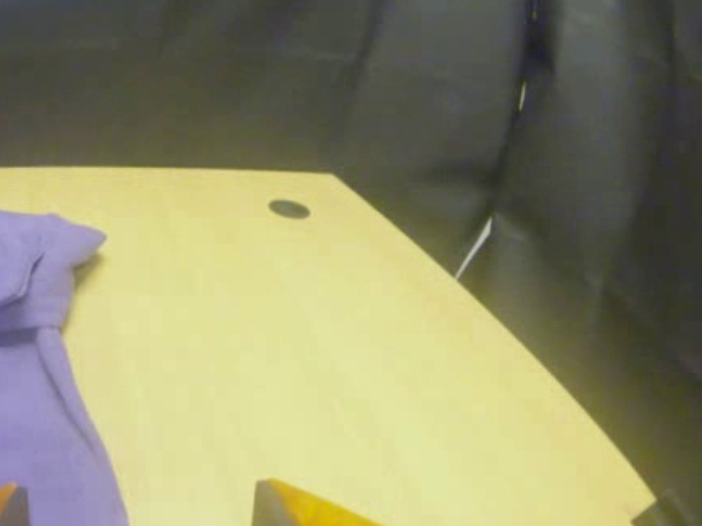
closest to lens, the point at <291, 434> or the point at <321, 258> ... The point at <291, 434>.
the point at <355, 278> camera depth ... 21.3 inches.
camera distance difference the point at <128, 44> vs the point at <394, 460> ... 9.1 inches.
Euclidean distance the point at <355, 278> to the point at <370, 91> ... 15.2 inches.
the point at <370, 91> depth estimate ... 30.2 inches.
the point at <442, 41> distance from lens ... 28.5 inches.
